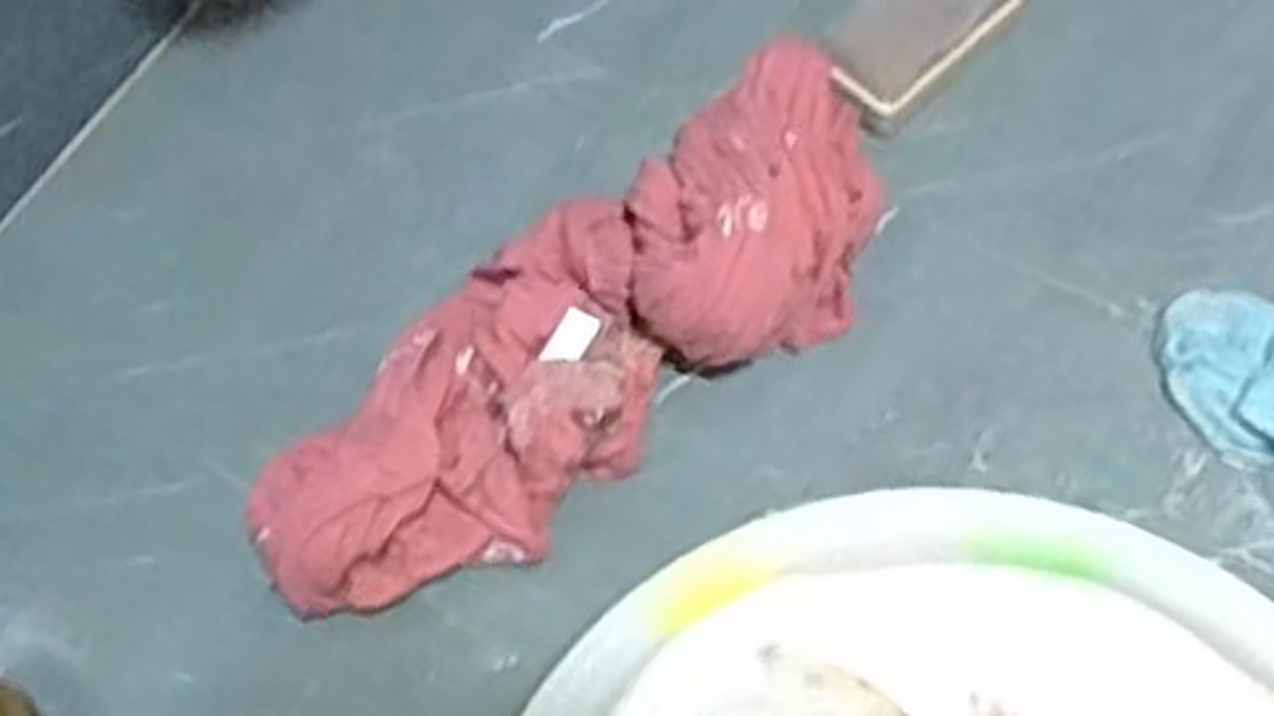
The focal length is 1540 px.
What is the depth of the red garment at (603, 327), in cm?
73.0
